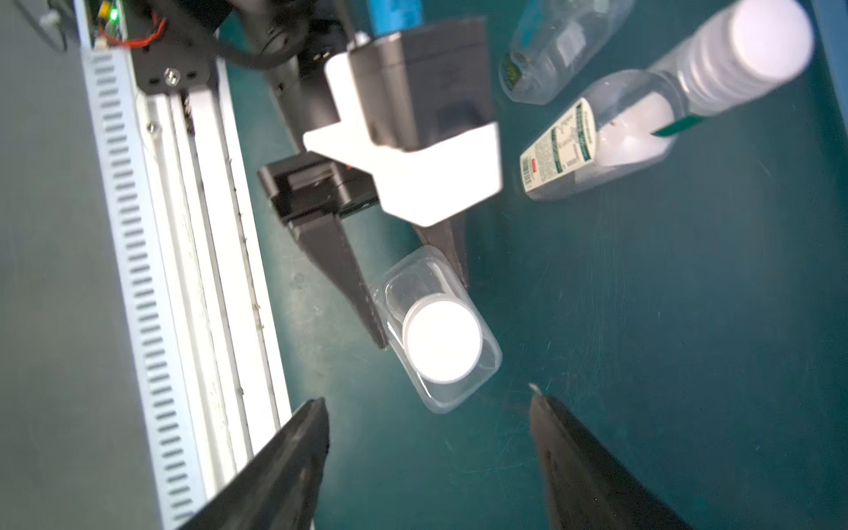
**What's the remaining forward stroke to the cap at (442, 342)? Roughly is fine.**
Close to 45 mm.

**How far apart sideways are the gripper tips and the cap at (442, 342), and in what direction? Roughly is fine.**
About 8 mm to the right.

